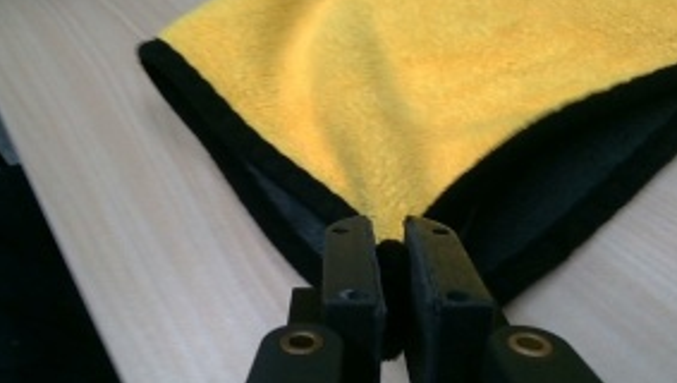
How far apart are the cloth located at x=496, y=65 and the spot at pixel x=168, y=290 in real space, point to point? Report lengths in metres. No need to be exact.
Around 0.14m.
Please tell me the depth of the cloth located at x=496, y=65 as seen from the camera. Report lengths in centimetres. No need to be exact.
Around 19cm.
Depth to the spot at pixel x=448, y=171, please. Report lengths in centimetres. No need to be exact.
Around 17cm.
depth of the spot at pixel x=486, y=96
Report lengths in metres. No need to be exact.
Around 0.18m.
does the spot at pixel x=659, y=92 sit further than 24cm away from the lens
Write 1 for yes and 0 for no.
0
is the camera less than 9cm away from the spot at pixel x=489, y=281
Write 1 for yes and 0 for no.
0
